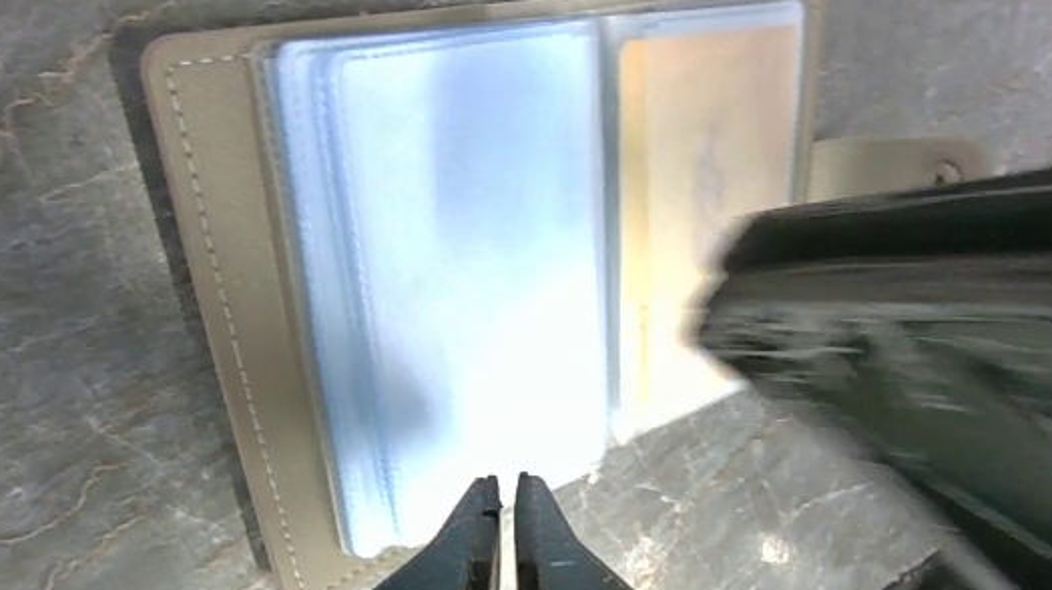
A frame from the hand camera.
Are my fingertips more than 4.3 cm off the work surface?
no
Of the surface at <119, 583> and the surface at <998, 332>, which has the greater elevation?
surface at <998, 332>
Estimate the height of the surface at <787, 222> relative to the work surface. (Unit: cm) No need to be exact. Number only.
6
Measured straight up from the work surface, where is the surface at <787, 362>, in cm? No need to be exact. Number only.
7
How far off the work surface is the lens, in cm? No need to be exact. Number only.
13
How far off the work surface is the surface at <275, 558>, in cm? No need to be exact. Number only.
0
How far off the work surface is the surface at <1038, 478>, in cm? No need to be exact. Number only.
10
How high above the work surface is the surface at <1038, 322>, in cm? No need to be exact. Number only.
10
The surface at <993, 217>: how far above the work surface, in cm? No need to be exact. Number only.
9
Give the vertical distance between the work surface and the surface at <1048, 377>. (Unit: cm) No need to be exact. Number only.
10
